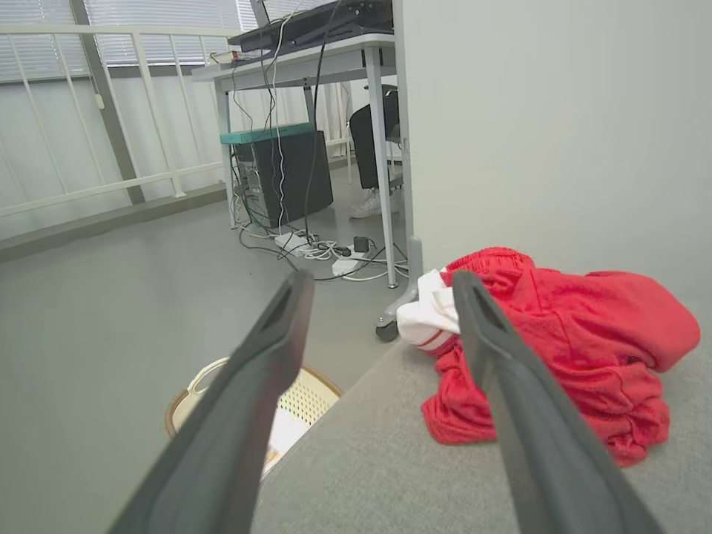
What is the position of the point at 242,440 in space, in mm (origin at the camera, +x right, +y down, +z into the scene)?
(-20, 30, 66)

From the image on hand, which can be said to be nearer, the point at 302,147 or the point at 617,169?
the point at 617,169

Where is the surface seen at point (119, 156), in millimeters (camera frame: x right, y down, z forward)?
(-1506, -704, 2419)

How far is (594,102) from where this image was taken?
0.607 metres

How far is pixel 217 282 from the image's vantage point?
1651 millimetres

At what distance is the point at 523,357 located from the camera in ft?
0.240

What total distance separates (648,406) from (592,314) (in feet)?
0.230

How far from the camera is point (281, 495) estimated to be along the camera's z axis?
274 millimetres

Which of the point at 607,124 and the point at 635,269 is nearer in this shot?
the point at 607,124

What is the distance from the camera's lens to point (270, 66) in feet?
4.142

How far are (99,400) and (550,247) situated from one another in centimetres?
129.4

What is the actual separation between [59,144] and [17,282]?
816 millimetres

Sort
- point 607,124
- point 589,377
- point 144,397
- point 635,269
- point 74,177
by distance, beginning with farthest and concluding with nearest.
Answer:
point 74,177, point 144,397, point 635,269, point 607,124, point 589,377

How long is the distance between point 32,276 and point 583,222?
2.645 m

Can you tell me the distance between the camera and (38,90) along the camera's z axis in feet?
6.737

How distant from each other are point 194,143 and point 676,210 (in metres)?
2.817

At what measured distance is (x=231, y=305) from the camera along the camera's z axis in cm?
145.7

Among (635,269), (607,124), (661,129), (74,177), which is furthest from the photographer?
(74,177)

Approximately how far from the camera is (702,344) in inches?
12.21

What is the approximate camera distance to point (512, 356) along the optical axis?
7.3 centimetres

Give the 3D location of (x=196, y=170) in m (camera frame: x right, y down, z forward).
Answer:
(-1.145, -0.696, 2.725)

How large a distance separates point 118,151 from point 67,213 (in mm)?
504

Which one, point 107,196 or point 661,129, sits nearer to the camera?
point 661,129
